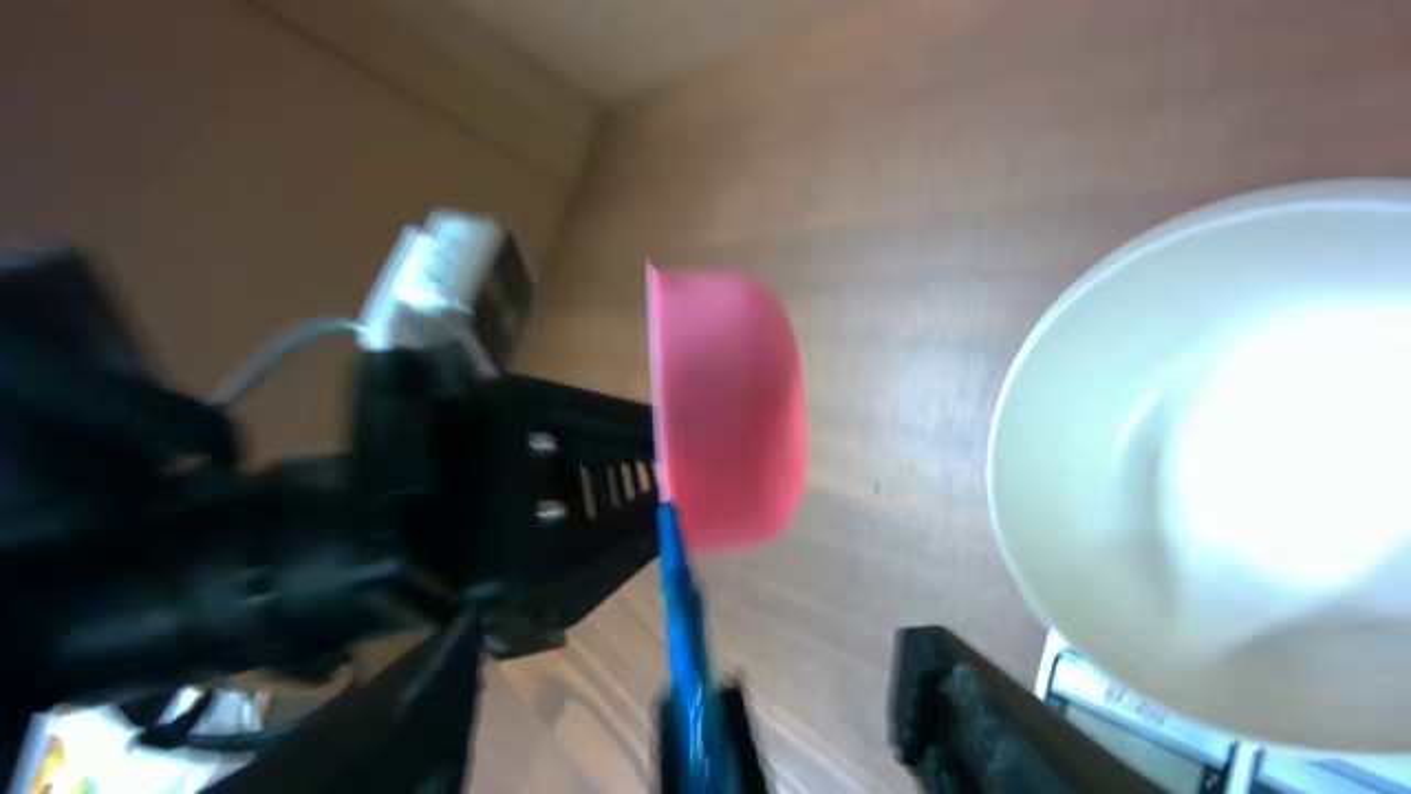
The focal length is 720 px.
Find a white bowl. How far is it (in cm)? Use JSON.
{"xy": [1202, 428], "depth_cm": 27.7}
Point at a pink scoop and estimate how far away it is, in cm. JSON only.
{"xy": [728, 371], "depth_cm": 16.2}
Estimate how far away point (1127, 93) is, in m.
0.383
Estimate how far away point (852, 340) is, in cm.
48.0
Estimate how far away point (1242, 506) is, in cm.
26.2
